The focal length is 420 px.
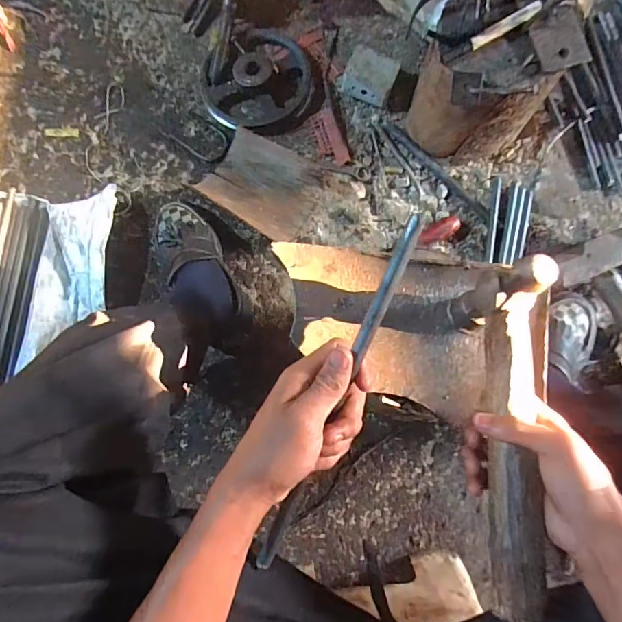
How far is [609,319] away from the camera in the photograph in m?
0.680

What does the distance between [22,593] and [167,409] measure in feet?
0.625

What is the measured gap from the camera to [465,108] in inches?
23.97

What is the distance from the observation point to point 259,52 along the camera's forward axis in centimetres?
77.1

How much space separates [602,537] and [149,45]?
3.142 feet

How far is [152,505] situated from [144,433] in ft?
0.227

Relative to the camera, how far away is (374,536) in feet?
2.053

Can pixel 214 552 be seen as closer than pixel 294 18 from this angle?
Yes

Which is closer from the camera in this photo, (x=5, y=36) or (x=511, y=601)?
(x=511, y=601)

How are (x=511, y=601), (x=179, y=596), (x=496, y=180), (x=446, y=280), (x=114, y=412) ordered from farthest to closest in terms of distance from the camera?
(x=496, y=180) → (x=446, y=280) → (x=114, y=412) → (x=511, y=601) → (x=179, y=596)

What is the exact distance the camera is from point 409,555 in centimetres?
61.3

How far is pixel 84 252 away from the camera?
66.6 centimetres

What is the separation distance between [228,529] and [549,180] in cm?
73.6

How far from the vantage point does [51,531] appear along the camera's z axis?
11.08 inches

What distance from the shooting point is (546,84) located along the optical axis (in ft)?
1.895

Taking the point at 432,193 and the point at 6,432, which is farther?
the point at 432,193

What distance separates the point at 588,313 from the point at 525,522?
441 millimetres

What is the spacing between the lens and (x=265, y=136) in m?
0.742

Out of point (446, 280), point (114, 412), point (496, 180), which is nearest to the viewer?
point (114, 412)

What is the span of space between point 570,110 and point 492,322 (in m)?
0.596

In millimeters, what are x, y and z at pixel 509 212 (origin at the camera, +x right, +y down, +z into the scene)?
(331, -165, 710)

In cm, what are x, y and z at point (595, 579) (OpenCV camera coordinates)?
(20.1, 19.0, 30.0)

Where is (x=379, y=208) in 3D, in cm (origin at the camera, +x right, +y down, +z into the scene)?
(11.8, -17.7, 73.1)
